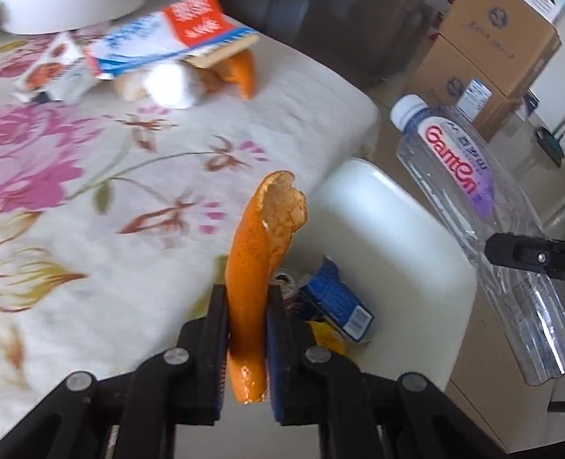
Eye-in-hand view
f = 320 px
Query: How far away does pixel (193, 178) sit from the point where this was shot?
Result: around 8.1 inches
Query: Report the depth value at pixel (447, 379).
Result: around 9.6 inches
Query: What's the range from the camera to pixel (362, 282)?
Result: around 18.4 inches
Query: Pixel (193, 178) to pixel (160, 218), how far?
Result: around 1.5 inches
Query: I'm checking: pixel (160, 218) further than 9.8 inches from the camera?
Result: no
